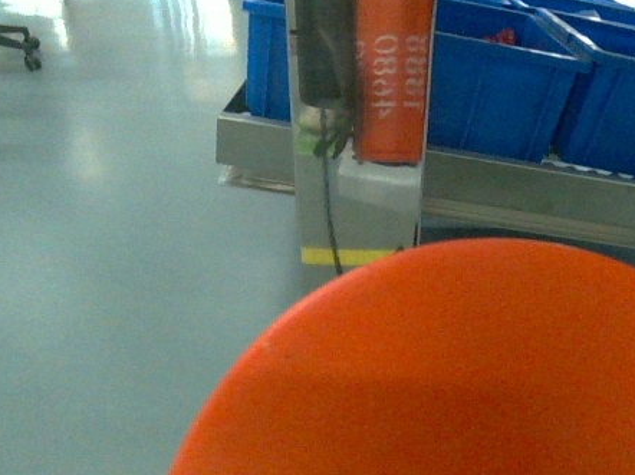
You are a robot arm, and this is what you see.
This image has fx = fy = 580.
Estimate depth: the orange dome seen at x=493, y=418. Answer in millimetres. 67 mm
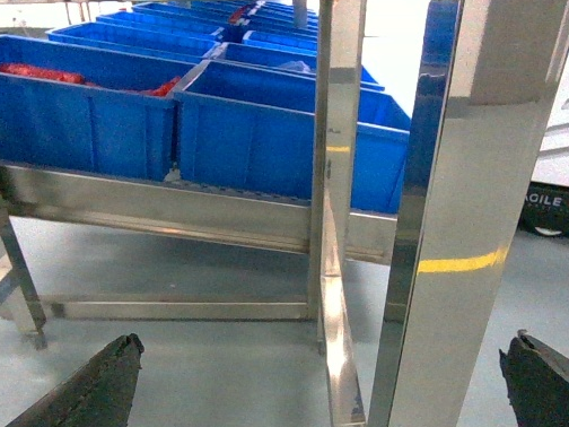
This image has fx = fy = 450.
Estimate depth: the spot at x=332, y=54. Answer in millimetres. 646 mm
